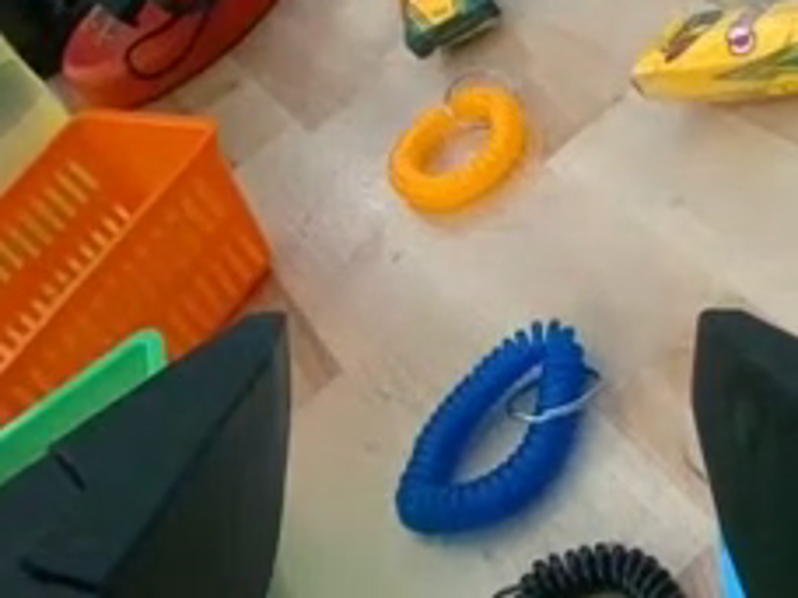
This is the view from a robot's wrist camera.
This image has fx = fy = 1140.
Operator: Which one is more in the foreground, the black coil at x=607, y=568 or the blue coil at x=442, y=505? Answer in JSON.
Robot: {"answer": "black coil"}
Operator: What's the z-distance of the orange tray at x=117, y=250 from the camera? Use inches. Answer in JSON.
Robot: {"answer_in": 13.7}
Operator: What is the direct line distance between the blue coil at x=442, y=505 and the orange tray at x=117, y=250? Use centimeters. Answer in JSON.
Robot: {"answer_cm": 13.8}
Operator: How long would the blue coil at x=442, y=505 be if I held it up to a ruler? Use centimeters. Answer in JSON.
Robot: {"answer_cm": 5.8}
